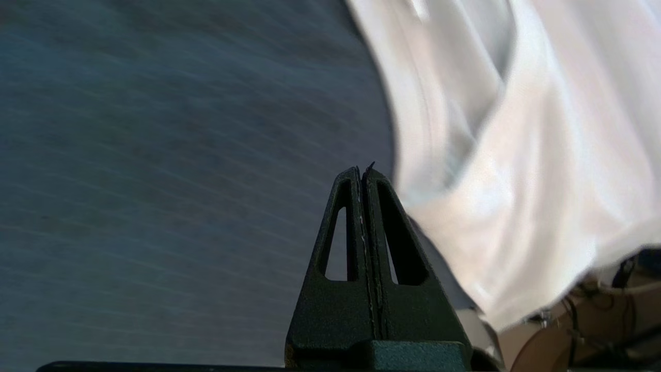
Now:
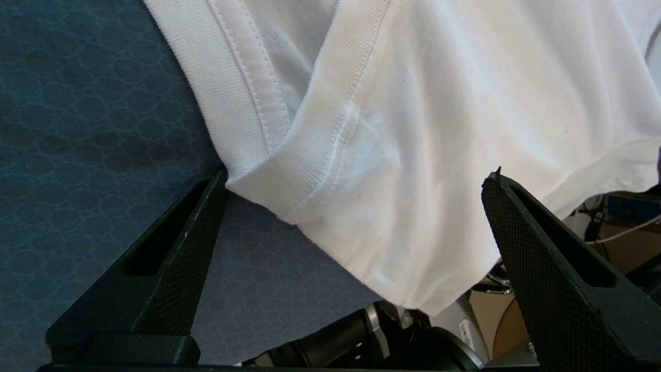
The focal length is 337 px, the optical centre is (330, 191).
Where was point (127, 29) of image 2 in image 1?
[370, 104]
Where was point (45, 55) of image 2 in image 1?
[328, 118]
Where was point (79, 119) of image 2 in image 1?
[333, 157]
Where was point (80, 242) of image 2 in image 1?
[314, 235]
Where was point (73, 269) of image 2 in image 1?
[307, 252]
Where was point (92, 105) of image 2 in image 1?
[342, 149]
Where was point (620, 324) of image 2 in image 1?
on the gripper
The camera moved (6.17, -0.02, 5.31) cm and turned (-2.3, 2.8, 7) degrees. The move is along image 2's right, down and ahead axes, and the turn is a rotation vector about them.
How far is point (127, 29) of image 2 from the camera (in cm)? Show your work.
Match in image 1: (370, 104)
Lens distortion: small
With the camera's turn undone = (370, 104) rotated by (2.3, -2.8, -7) degrees = (342, 87)
Disparity in x = 342 - 127 = 215 px
Pixels from centre = 342 - 330 = 12 px
Depth = (focal length * move right - pixels from centre * move ahead) / disparity = (337 * 6.17 - 12 * 5.31) / 215 = (2079.29 - 63.72) / 215 = 2015.57 / 215 = 9.4 cm
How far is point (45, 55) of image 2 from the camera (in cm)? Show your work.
Match in image 1: (328, 118)
Lens distortion: small
With the camera's turn undone = (328, 118) rotated by (2.3, -2.8, -7) degrees = (302, 105)
Disparity in x = 302 - 45 = 257 px
Pixels from centre = 302 - 330 = -28 px
Depth = (focal length * move right - pixels from centre * move ahead) / disparity = (337 * 6.17 - (-28) * 5.31) / 257 = (2079.29 - (-148.68)) / 257 = 2227.97 / 257 = 8.7 cm
